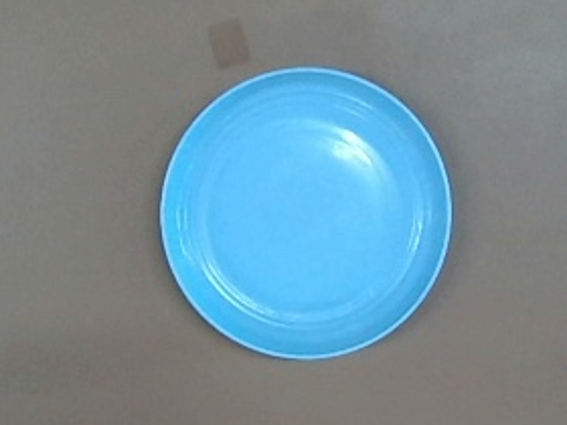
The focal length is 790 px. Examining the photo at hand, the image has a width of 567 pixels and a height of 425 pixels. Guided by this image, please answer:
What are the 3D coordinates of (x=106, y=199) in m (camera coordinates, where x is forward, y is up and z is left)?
(0.561, 0.008, 0.126)

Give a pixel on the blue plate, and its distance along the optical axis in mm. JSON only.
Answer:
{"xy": [306, 215], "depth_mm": 556}

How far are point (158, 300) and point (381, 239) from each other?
0.542ft

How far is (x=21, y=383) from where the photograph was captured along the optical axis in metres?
0.57

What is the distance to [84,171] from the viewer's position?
1.839 ft

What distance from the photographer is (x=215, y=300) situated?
0.55 metres

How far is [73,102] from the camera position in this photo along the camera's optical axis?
559mm

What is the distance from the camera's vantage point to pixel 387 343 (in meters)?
0.57

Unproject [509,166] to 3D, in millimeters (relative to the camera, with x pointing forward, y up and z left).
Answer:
(561, 30, -158)

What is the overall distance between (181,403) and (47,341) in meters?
0.11

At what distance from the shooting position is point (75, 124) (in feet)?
1.83

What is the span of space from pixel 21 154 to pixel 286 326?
0.22 m

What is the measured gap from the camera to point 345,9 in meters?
0.56

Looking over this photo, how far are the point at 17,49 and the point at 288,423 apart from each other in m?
0.33

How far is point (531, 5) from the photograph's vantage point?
557 millimetres
